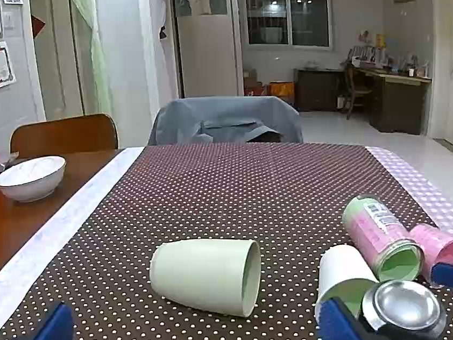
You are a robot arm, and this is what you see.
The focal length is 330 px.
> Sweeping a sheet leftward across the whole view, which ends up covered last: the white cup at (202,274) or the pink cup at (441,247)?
the white cup
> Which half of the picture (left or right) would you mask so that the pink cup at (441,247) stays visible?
left
